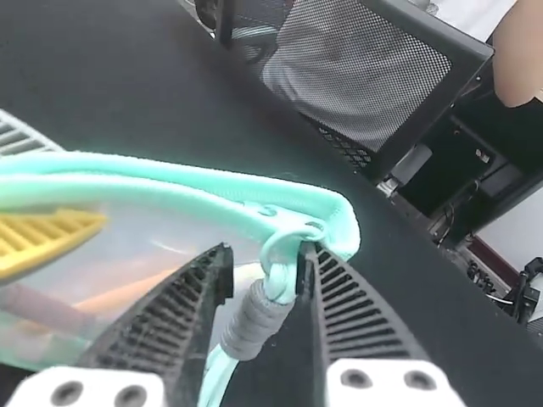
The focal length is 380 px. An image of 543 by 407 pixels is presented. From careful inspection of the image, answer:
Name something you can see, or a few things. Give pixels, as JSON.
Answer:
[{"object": "grey bead", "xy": [249, 322]}, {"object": "mesh chair", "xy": [366, 68]}]

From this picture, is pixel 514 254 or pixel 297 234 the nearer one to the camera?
pixel 297 234

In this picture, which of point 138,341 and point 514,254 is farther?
point 514,254

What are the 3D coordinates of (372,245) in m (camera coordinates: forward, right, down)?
(0.431, 0.104, 0.047)

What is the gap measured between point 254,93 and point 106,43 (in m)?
0.185

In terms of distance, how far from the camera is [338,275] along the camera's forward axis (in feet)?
0.382

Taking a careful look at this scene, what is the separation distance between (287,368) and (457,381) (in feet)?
0.589

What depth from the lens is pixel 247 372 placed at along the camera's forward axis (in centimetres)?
29.6

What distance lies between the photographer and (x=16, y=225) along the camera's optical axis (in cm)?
11.4

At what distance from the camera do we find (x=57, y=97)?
1.237 ft

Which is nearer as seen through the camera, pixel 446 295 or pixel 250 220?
pixel 250 220

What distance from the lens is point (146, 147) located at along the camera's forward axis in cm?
38.4

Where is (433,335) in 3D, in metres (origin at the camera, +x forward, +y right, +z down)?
(0.391, 0.156, 0.134)

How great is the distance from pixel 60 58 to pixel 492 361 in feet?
1.827

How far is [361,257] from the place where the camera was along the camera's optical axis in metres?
0.413

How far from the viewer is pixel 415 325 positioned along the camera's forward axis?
38.8 centimetres

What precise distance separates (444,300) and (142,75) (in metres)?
0.425

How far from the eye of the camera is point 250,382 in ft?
0.960
